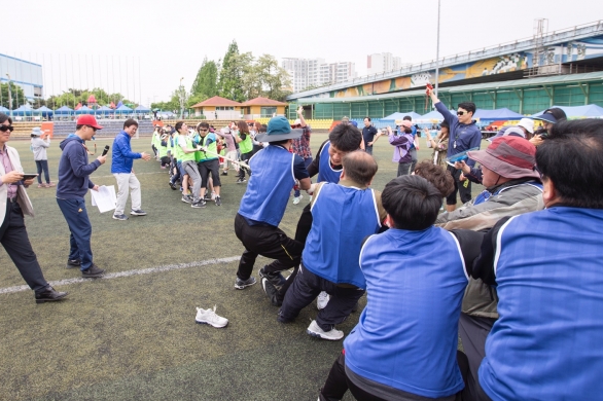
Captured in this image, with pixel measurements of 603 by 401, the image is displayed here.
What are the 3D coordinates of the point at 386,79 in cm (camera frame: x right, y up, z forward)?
(1278, 1820, 6344)

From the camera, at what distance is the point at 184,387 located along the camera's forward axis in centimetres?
314

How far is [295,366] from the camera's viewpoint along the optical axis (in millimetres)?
3412

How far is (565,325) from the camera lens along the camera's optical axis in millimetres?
1490

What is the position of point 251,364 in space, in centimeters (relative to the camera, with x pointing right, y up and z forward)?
(-41, -133, 343)

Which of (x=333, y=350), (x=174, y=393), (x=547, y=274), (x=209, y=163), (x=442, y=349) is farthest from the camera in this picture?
(x=209, y=163)

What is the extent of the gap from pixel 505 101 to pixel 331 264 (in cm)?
4773

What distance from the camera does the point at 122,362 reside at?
3476 millimetres

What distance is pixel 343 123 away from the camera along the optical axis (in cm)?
433

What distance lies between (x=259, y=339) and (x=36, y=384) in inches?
68.6

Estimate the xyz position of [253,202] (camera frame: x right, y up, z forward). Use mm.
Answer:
(-482, -15, 4256)

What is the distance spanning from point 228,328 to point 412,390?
7.77ft

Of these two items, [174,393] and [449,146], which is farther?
[449,146]

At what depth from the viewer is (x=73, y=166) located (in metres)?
5.17

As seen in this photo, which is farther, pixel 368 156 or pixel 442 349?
pixel 368 156

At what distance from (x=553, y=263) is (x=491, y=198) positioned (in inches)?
48.8

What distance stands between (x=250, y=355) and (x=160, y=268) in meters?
2.55

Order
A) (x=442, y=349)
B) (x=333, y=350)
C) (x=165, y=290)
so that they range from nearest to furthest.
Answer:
(x=442, y=349)
(x=333, y=350)
(x=165, y=290)

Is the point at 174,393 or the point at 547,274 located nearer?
the point at 547,274

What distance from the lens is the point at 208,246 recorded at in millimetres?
6648

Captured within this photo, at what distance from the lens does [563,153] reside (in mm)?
1607

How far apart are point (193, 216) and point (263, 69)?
70.8m

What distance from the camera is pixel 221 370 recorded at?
3345 millimetres
